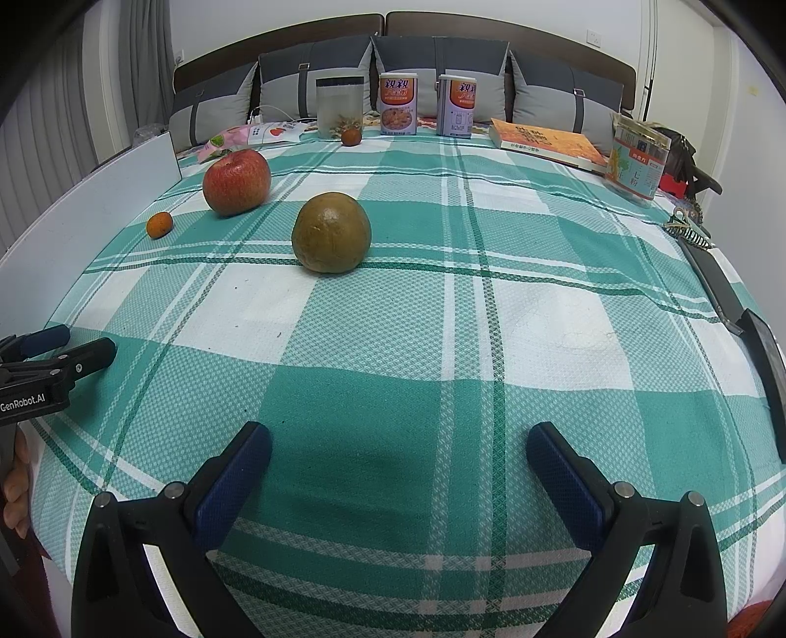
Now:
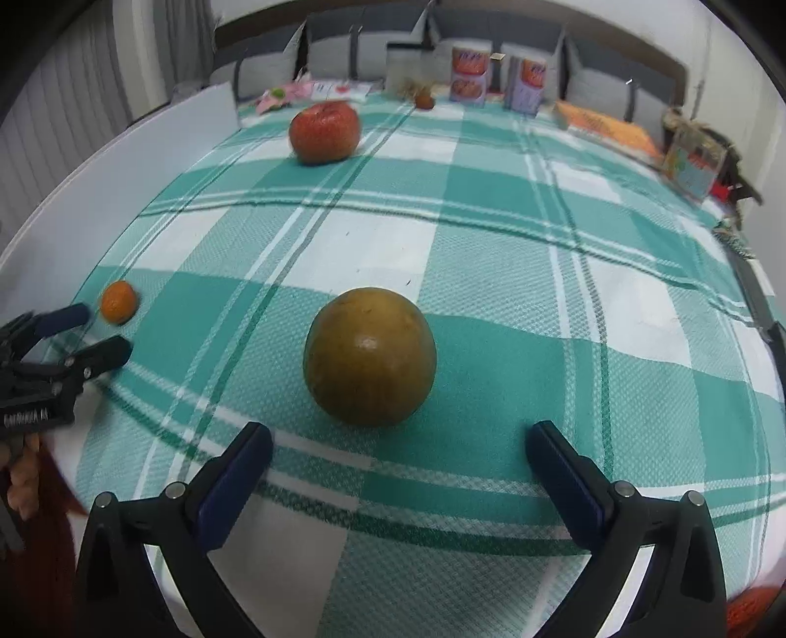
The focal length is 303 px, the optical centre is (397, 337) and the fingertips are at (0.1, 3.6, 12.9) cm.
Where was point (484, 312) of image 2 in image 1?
[348, 361]
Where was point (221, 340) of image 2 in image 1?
[125, 398]
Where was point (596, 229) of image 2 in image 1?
[511, 247]
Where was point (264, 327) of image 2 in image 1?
[154, 385]
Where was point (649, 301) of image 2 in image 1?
[574, 318]
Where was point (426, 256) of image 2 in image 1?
[303, 304]
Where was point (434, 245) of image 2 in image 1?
[314, 291]
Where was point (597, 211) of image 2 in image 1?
[516, 226]
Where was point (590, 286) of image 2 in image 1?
[490, 313]
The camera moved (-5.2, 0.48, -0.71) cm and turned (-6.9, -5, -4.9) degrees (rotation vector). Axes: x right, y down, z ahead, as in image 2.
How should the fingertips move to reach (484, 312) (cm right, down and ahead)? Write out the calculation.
Match in image 1: (348, 361)
Lens distortion: small
Corrected for the turn = (348, 361) rotated by (6.9, 5, 4.9) degrees = (375, 321)
Shift in x = 375 − 484 = -109 px
Pixels from centre = 375 − 397 = -22 px
Depth = (focal length × move right − pixels from centre × move ahead) / shift = (303 × (-5.2) − (-22) × (-0.71)) / (-109) = (-1575.6 − 15.62) / (-109) = -1591.22 / (-109) = 14.6 cm
Right of the camera ≈ 4.4 cm
Down from the camera ≈ -1.2 cm
Offset = (right, down, depth) − fingertips = (4.4, -1.2, 14.6) − (0.1, 3.6, 12.9) = (4.3, -4.8, 1.7) cm
Would closing now pinch that exact spot? no
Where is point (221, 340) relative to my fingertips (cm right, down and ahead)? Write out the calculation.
Match in image 1: (125, 398)
Lens distortion: too large to triangulate
Estimated depth ≈ 13.6 cm
Right of the camera ≈ -9.0 cm
Down from the camera ≈ 0.2 cm
Offset = (right, down, depth) − fingertips = (-9.0, 0.2, 13.6) − (0.1, 3.6, 12.9) = (-9.1, -3.4, 0.7) cm
Would closing now pinch that exact spot? no
